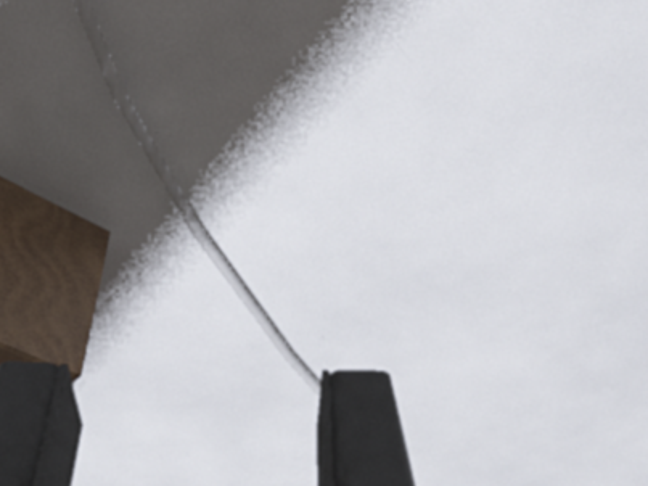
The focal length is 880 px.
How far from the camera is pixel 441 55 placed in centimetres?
22.4

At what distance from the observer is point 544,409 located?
1.104ft

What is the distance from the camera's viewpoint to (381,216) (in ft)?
0.862

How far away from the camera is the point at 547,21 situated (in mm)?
218

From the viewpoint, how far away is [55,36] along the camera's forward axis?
0.216 metres

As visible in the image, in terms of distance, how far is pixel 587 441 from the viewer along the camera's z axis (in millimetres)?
353

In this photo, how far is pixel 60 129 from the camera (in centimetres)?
23.6

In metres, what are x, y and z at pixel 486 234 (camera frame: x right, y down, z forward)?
(0.049, -0.003, 0.269)

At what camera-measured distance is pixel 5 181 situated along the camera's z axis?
24.6 centimetres

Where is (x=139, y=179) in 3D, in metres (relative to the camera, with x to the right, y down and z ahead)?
(-0.053, -0.018, 0.249)

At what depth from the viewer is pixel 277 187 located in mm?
253
